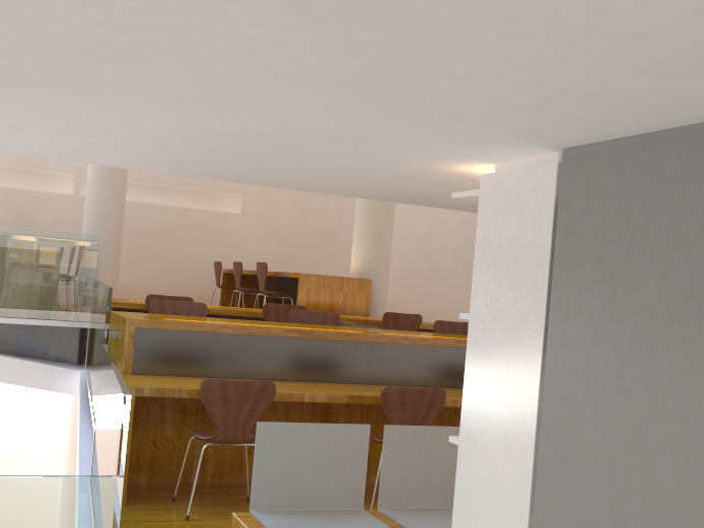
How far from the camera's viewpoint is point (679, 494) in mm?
1598

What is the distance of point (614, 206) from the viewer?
1839 mm

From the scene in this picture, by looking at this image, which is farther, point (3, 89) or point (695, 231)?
point (3, 89)

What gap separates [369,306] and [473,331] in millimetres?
6699

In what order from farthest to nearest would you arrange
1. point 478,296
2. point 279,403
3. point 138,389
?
point 279,403
point 138,389
point 478,296

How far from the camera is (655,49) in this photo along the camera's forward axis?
1.21 meters

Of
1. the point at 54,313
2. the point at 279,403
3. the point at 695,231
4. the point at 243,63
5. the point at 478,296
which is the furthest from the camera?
the point at 54,313

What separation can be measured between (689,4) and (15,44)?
1045 mm

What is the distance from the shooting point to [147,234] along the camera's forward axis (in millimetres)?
11802

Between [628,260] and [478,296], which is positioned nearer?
[628,260]

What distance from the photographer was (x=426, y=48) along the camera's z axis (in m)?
1.30

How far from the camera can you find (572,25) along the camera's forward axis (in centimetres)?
114

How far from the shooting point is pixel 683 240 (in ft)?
5.40

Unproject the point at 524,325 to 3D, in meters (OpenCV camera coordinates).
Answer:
(0.41, 0.15, 2.11)

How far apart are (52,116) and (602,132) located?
1.29 meters

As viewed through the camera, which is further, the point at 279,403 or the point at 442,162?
the point at 279,403

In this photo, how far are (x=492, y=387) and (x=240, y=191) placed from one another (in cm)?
1030

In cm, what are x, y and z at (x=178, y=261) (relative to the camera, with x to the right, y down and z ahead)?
(-231, -3, 1195)

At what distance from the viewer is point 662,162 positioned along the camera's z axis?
172cm

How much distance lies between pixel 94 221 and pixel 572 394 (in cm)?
851

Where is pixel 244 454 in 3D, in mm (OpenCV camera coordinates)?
(-626, 1115, 5248)

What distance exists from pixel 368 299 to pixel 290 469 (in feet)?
18.6

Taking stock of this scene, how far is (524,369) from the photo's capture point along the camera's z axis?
2.09m
